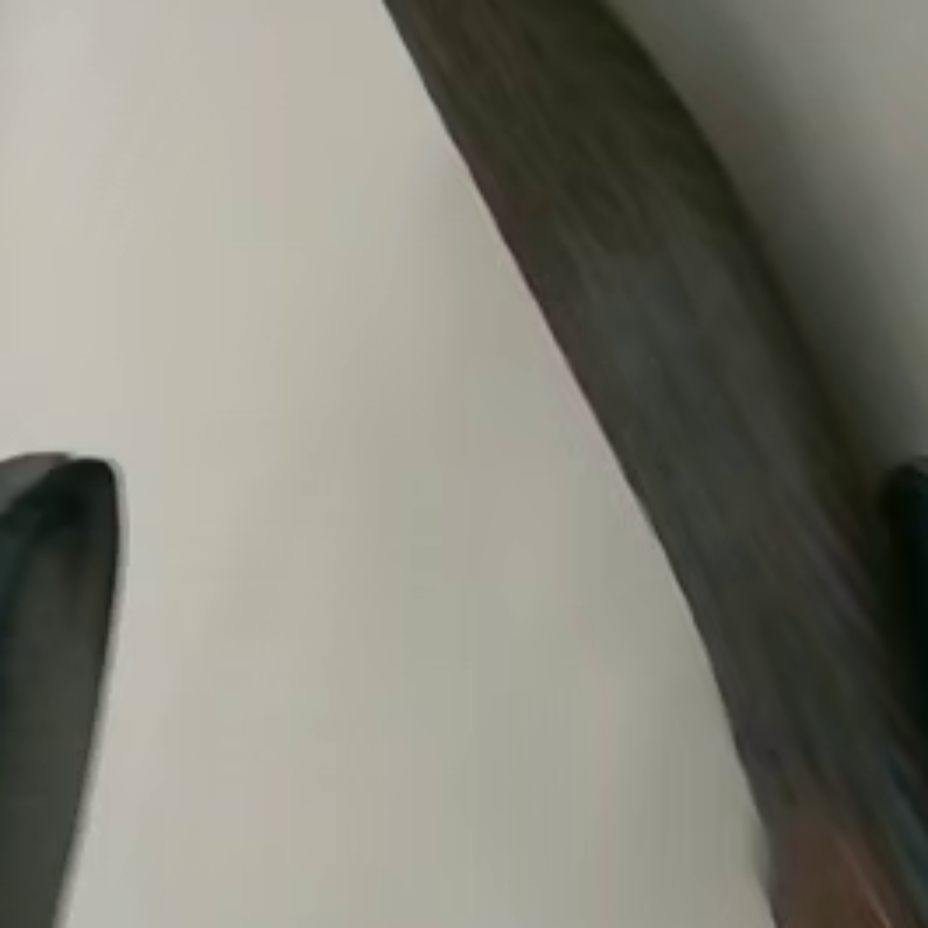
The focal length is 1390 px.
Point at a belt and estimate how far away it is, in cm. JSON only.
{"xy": [653, 306], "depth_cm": 8.9}
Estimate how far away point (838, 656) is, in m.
0.083
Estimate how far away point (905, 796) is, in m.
0.081
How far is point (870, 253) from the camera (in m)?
0.099
